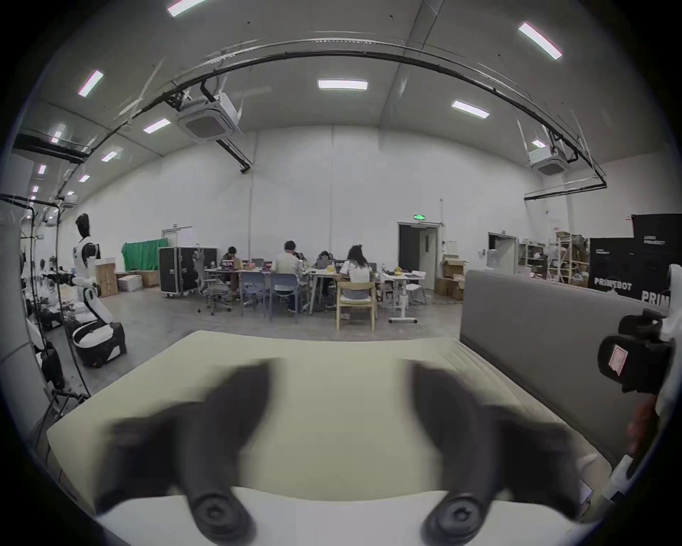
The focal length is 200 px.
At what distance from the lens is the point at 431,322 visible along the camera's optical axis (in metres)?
3.140

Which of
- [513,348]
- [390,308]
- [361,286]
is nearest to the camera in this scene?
[513,348]

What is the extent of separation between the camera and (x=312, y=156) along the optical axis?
5.697m

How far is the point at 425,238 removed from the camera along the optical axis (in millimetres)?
6718

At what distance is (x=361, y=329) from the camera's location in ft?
9.600

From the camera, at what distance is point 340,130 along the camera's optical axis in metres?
5.626

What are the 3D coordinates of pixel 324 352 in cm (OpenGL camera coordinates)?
(-10.1, -47.6, -116.4)

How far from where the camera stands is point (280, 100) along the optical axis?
411.1cm

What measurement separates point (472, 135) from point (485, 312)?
7.510 metres

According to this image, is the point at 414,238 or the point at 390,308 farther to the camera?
the point at 414,238

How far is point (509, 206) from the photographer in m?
6.039

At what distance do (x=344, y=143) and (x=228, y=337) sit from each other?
255.60 inches

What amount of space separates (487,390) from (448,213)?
261.85 inches

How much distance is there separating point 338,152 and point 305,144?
44.69 inches

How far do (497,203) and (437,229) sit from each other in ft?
10.364

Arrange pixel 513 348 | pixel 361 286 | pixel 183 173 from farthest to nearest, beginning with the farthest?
pixel 183 173
pixel 361 286
pixel 513 348

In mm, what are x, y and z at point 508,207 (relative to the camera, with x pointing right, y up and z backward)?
(6767, 2678, -6043)

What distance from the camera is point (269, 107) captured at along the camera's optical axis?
14.324ft

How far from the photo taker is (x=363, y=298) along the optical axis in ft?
9.722

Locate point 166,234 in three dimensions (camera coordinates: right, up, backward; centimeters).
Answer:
(-666.6, 149.8, -574.0)

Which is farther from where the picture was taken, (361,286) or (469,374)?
(361,286)

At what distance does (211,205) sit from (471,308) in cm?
747.0
